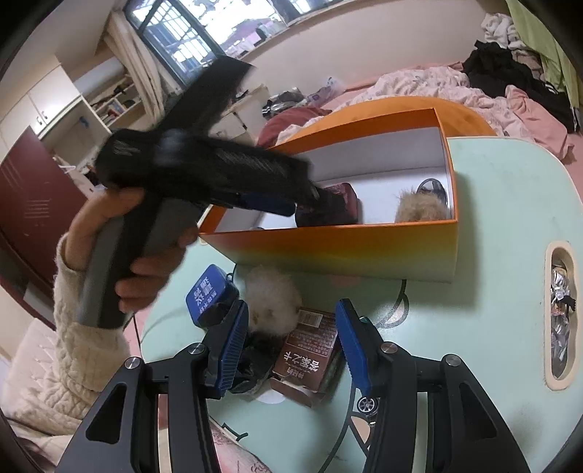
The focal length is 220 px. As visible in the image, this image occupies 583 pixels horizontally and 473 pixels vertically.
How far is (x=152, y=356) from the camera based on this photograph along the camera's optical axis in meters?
0.272

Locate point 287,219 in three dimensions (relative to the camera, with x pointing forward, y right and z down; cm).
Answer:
(27.0, -0.5, -3.4)

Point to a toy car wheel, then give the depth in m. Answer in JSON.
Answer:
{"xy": [366, 403], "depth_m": 0.095}

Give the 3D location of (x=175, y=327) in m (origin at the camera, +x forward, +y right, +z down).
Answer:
(0.282, -0.169, 0.117)

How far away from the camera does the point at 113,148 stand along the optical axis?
0.262 ft

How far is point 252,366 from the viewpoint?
0.158m

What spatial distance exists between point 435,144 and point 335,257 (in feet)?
0.480

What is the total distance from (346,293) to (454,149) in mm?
194

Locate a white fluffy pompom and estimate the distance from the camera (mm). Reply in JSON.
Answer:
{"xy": [271, 302], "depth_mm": 154}

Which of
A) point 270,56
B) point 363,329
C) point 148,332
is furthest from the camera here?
point 270,56

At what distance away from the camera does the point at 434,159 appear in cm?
17.6

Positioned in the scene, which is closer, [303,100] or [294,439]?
[294,439]

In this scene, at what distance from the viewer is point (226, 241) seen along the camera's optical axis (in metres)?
0.209

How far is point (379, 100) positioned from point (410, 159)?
0.162 meters

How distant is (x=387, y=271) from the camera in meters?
0.148

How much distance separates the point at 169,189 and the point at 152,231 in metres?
0.033

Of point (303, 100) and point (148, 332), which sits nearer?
point (148, 332)

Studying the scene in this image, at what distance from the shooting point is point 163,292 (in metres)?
0.370

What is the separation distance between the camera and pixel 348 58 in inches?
37.94

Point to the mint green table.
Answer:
(510, 225)

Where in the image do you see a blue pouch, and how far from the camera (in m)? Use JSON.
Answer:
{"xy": [209, 295], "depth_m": 0.235}
